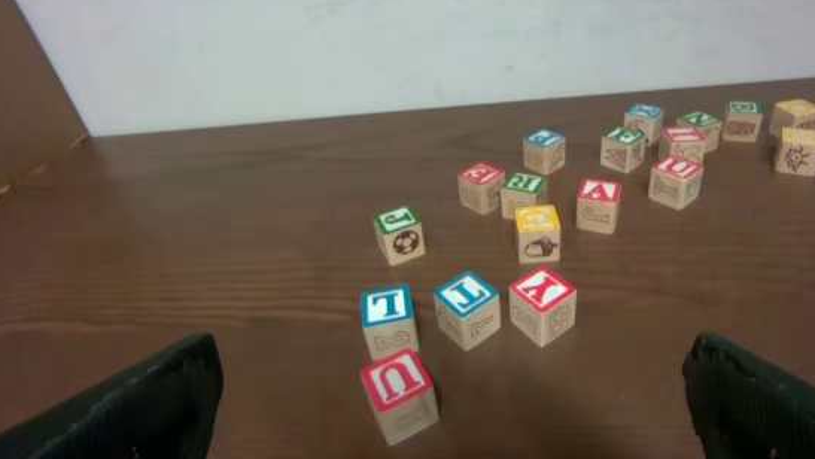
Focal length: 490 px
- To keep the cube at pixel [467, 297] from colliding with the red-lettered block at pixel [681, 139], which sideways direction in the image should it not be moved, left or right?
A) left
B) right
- B
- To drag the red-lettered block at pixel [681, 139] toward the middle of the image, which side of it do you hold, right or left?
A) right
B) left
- B
